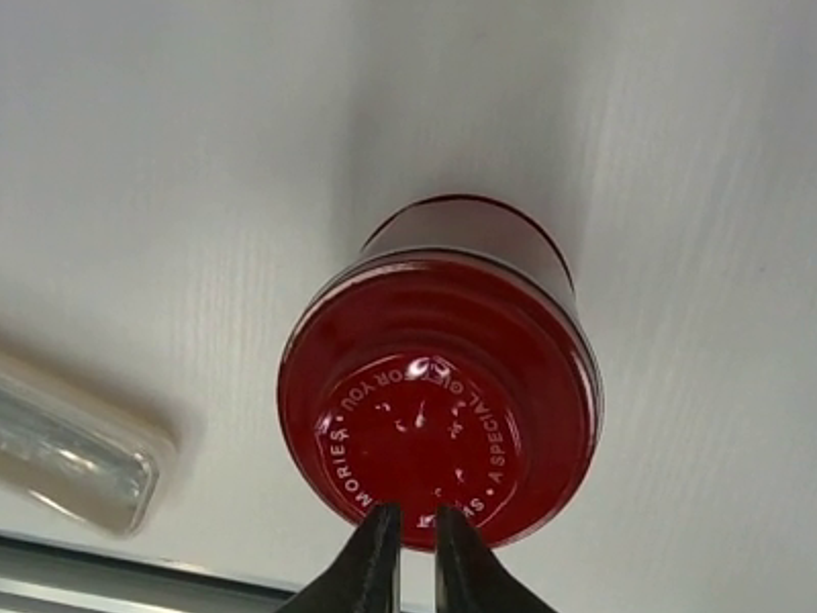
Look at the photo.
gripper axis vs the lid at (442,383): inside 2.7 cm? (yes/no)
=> Yes
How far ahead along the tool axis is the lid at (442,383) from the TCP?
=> 4.6 cm
